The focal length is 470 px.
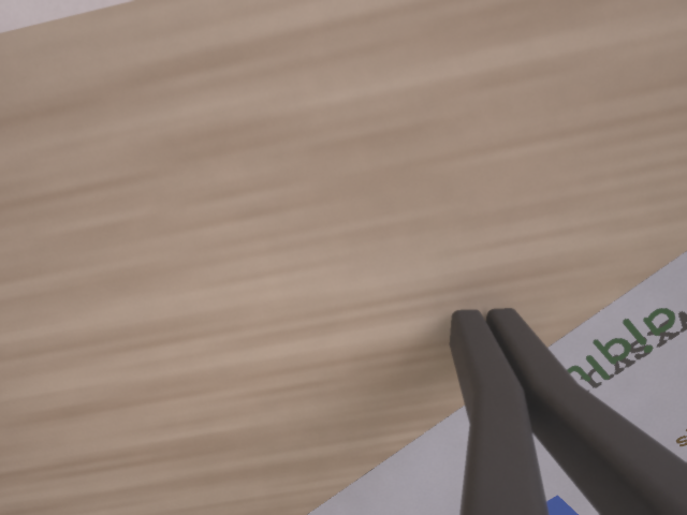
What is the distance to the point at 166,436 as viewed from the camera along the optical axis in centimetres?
10.9

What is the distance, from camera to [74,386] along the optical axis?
103 mm

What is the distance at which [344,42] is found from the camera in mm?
77

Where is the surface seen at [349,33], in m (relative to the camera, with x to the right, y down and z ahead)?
(0.001, -0.036, 0.076)

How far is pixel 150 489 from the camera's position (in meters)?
0.115

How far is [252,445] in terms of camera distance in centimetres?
11.0

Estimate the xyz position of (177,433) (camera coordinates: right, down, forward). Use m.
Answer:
(-0.038, 0.041, 0.109)

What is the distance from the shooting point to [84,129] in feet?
0.269

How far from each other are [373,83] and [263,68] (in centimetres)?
1.8

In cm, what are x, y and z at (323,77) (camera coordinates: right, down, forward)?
(-0.3, -3.0, 7.9)

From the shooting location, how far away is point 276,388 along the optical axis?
10.4cm

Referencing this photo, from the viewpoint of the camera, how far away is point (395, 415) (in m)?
0.107

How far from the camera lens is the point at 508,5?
0.245 ft
